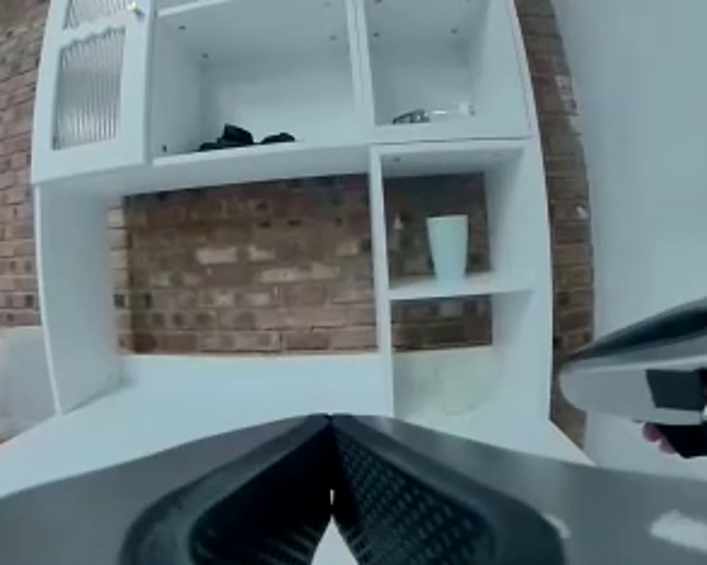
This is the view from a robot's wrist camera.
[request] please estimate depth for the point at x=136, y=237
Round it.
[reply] 93 centimetres
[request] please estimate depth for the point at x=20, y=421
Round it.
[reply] 88 centimetres
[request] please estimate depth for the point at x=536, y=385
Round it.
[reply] 63 centimetres
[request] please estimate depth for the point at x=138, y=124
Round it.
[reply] 57 centimetres
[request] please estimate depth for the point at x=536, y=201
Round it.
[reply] 59 centimetres
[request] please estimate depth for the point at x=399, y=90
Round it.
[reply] 80 centimetres
